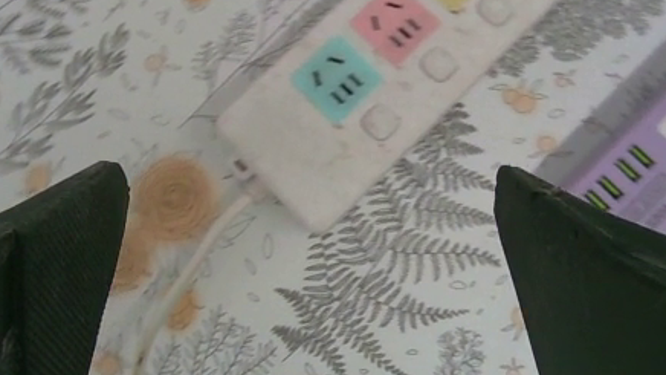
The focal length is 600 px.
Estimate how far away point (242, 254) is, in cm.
31.4
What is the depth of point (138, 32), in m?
0.35
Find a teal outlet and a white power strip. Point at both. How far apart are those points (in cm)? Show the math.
Teal outlet: pixel (336, 77), depth ≈ 30.2 cm
White power strip: pixel (397, 52), depth ≈ 30.3 cm
Offset in the image plane ≈ 3.3 cm
Depth offset = 30.3 - 30.2 = 0.1 cm
Straight-line distance = √(offset in the image plane² + depth offset²) = √(3.3² + 0.1²) = 3.3 cm
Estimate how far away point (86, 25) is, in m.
0.35
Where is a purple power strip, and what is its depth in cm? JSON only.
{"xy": [663, 172], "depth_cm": 28.1}
